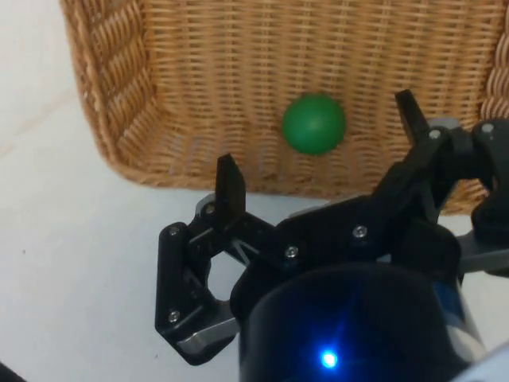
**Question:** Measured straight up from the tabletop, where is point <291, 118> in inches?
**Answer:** 1.5 inches

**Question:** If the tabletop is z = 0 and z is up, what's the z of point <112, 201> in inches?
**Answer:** 0.0 inches

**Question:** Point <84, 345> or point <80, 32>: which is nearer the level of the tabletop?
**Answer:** point <84, 345>

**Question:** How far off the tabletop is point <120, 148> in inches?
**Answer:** 2.1 inches

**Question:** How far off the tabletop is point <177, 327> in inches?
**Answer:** 9.6 inches

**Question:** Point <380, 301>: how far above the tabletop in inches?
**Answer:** 10.3 inches

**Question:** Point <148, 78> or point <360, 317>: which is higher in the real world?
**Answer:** point <360, 317>

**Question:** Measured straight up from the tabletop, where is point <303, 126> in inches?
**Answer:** 1.8 inches

